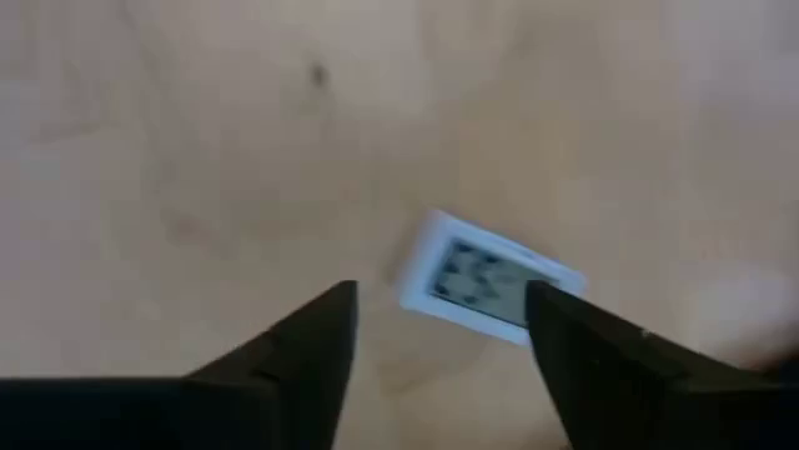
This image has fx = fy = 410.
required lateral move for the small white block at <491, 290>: right
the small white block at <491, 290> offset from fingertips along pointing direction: 36 millimeters
